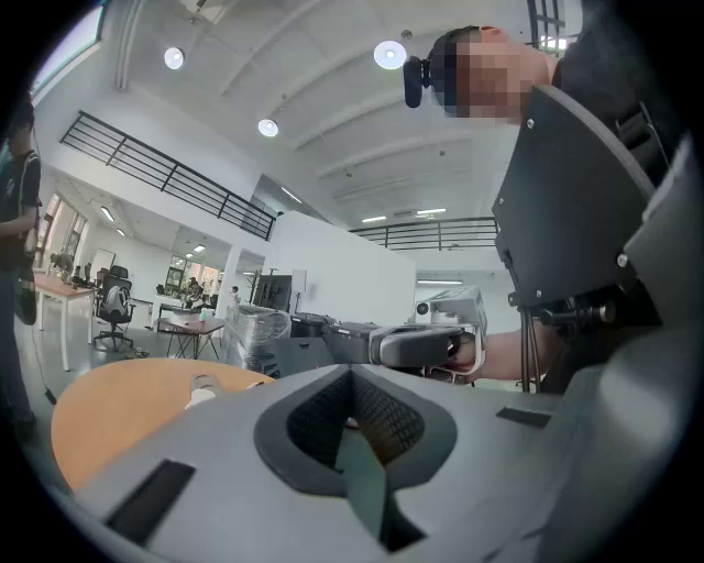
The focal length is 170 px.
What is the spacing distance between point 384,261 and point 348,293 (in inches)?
41.11

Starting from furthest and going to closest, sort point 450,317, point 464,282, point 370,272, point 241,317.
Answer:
point 464,282
point 370,272
point 241,317
point 450,317

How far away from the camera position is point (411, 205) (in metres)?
7.968

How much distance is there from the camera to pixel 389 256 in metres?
3.413

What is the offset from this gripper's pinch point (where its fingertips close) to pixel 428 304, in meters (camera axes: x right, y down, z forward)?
(0.123, -0.007, 0.154)

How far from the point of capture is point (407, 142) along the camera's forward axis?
4966 millimetres

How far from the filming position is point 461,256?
4307 mm

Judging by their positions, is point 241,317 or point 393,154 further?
point 393,154

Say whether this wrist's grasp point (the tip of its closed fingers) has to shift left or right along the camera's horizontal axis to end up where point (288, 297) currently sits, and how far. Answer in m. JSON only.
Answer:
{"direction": "left", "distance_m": 1.514}

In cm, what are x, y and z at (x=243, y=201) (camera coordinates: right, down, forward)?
(-388.1, -271.4, 509.4)

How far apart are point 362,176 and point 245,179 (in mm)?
4955

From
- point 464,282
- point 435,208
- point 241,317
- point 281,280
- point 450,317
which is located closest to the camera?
point 450,317

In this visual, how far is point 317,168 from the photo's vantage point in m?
6.939

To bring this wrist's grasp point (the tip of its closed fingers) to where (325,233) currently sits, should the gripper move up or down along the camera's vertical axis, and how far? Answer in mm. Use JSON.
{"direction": "up", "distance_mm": 1246}

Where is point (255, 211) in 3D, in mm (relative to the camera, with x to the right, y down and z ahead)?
(-3718, -2542, 5722)

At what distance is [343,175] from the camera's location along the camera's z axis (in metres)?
7.092

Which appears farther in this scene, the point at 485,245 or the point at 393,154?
the point at 393,154

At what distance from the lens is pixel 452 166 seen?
17.452 ft

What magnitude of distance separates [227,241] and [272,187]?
366.8cm

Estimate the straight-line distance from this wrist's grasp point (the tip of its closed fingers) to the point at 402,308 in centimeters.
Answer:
310.8

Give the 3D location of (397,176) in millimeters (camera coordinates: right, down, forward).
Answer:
(2062, -4457, 6577)

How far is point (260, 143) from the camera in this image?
200.30 inches

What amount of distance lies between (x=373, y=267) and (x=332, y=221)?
6.212 metres

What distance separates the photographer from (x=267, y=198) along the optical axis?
24.002 feet

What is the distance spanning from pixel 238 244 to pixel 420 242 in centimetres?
613.7

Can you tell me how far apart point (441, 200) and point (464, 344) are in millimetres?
9051

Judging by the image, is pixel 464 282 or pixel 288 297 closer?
pixel 288 297
